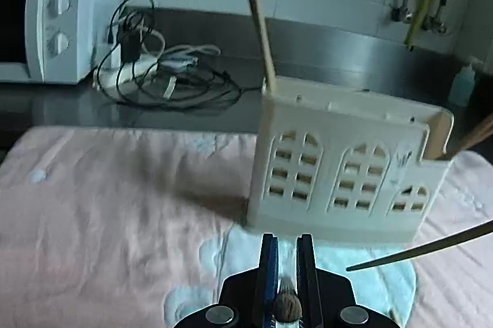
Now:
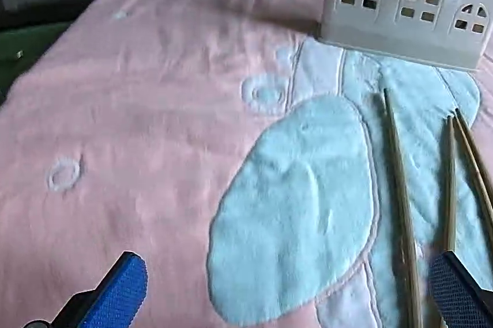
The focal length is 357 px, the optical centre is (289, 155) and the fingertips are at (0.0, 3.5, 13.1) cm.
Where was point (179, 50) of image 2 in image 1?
[98, 246]
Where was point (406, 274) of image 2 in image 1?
out of view
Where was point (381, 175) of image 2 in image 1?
out of view
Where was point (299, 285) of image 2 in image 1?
out of view
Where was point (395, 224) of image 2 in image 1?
out of view
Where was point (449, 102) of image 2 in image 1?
[383, 298]
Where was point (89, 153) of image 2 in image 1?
out of view
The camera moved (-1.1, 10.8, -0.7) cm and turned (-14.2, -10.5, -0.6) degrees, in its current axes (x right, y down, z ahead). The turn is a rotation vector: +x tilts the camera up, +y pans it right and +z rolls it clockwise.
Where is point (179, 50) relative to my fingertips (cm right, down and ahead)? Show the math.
Same point in image 1: (98, 246)
Lens distortion: too large to triangulate
Estimated depth ~ 32.7 cm
Right of the camera ~ -10.8 cm
Down from the camera ~ -10.2 cm
Offset = (right, down, depth) - fingertips = (-10.8, -10.2, 32.7) - (0.0, 3.5, 13.1) = (-10.8, -13.7, 19.6) cm
Between the fingers? no
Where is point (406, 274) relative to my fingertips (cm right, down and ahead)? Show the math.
Same point in image 1: out of view, so can't triangulate
Estimated depth ~ 18.3 cm
Right of the camera ~ 6.5 cm
Down from the camera ~ 6.7 cm
Offset = (right, down, depth) - fingertips = (6.5, 6.7, 18.3) - (0.0, 3.5, 13.1) = (6.5, 3.2, 5.2) cm
Between the fingers? no
